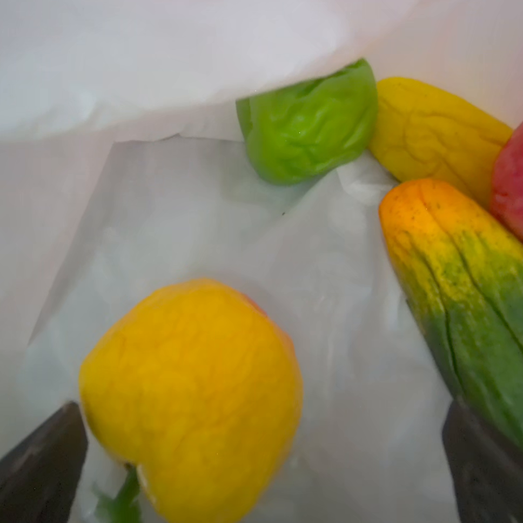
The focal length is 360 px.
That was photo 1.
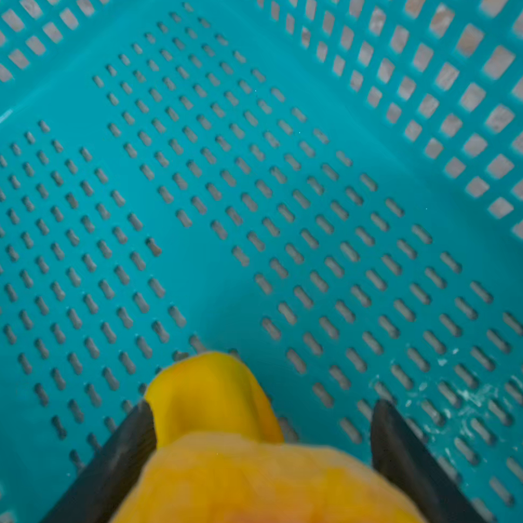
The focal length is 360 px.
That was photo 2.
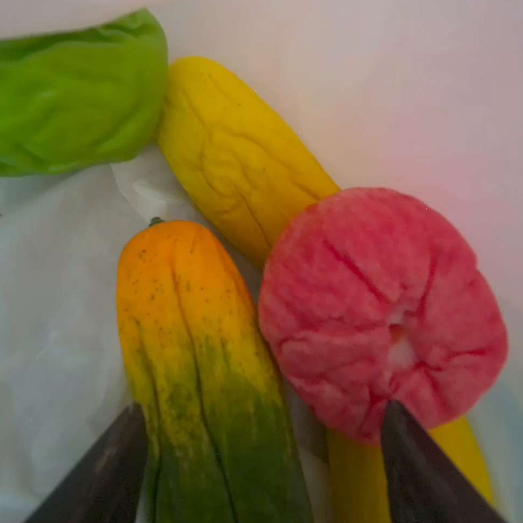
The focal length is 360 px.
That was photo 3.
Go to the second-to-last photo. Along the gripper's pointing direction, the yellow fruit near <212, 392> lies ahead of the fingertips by 1.6 centimeters.
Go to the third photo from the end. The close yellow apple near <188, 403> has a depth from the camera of 9.3 centimeters.
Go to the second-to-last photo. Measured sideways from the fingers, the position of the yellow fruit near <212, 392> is 1.4 centimeters to the left.
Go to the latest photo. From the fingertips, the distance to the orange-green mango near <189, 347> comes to 2.7 centimeters.
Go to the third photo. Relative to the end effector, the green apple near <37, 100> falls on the left.
